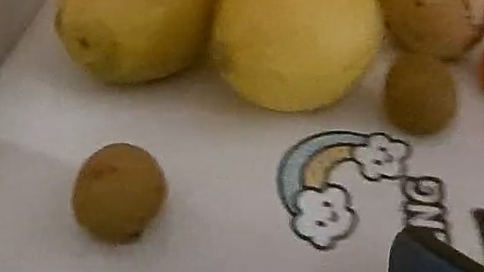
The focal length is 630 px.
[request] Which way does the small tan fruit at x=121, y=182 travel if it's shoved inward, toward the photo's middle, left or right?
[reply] right
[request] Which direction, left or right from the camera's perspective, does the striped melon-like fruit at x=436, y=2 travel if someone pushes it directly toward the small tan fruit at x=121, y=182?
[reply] left
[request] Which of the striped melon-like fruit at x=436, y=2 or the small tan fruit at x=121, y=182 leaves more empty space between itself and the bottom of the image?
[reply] the striped melon-like fruit
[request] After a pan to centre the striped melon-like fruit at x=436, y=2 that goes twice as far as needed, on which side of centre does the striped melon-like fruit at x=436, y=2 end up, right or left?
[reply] left
